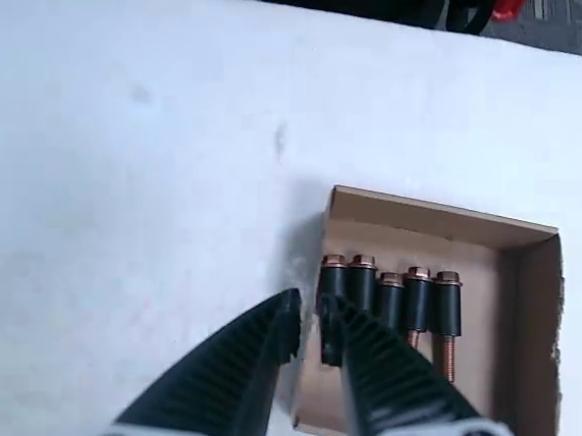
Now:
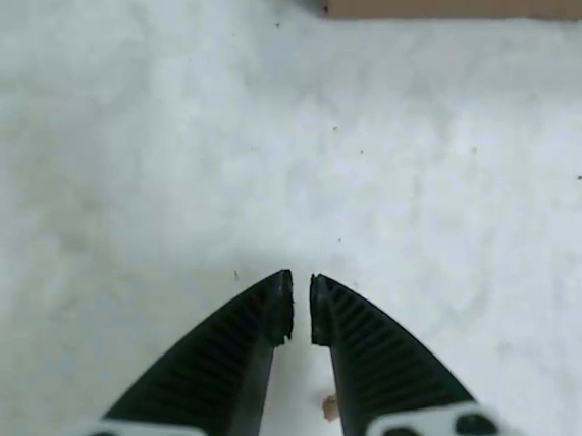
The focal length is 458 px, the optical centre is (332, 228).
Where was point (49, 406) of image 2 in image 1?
out of view
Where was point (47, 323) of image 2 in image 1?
out of view
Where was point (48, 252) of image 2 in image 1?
out of view
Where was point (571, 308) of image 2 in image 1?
out of view
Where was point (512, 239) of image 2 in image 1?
out of view
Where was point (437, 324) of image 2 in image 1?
out of view
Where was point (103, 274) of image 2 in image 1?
out of view
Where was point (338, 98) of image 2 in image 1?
out of view
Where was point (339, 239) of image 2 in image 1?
out of view
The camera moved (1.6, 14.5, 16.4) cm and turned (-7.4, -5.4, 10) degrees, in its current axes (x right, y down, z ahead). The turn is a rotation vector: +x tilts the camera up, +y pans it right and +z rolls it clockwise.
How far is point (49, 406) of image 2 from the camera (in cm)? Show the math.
Match in image 1: out of view, so can't triangulate
Depth ≈ 13.5 cm
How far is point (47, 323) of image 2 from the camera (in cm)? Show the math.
Match in image 1: out of view, so can't triangulate
Depth ≈ 13.8 cm
